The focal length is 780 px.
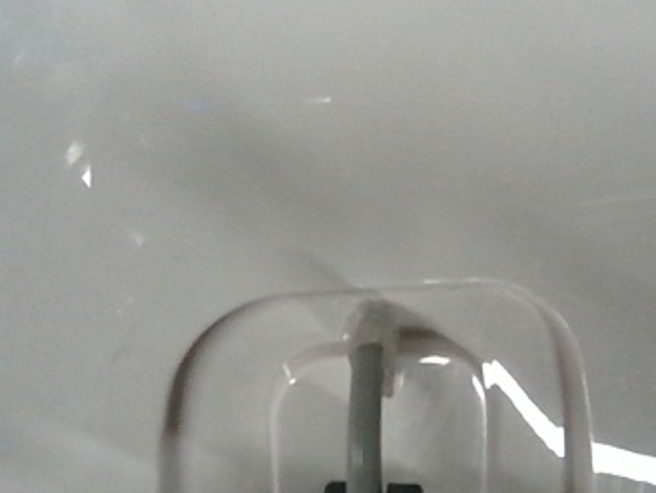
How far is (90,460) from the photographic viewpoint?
215 mm

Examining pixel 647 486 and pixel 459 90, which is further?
pixel 647 486

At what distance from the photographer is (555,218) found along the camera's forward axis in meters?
0.199

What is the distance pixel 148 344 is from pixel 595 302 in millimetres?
121

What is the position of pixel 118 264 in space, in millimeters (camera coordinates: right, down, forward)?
(-53, 5, 207)

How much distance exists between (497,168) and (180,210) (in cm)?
8.2

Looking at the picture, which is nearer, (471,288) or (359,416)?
(359,416)

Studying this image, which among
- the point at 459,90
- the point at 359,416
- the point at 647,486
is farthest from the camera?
the point at 647,486

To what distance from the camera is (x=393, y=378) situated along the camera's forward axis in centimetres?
19.9

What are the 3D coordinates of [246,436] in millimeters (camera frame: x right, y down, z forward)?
(-22, 52, 217)

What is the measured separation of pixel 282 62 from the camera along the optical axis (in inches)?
7.46

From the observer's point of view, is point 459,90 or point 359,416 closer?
point 359,416

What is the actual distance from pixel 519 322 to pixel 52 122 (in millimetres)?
130

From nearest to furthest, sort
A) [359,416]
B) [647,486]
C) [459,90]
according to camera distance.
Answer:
1. [359,416]
2. [459,90]
3. [647,486]

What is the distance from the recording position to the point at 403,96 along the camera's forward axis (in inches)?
7.50

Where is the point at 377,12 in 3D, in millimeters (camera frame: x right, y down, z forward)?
(12, -56, 186)

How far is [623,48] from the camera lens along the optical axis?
18.7 centimetres

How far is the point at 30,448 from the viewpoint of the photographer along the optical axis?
21.6cm

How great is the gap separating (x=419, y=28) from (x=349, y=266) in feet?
0.208

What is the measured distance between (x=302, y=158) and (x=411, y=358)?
0.062m

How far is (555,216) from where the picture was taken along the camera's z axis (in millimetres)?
198

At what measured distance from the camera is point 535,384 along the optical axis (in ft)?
0.695
